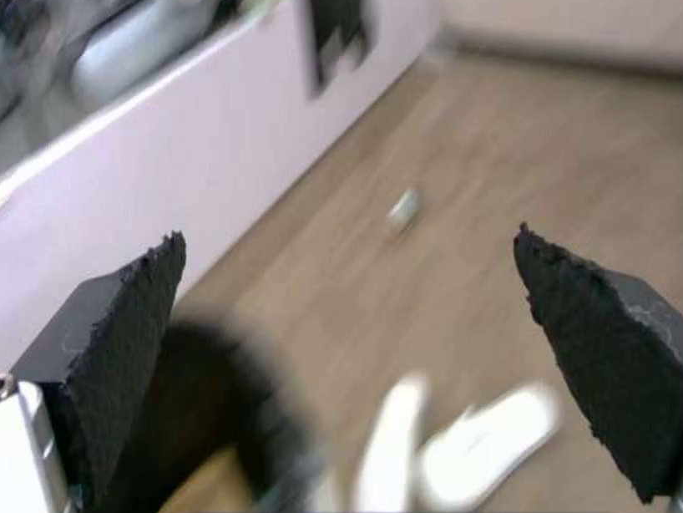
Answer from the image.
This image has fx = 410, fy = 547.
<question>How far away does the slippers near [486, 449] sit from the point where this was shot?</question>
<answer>That's 71.4 cm.</answer>
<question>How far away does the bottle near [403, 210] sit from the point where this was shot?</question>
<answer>That's 108.0 cm.</answer>
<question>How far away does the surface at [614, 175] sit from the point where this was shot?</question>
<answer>That's 113.1 cm.</answer>
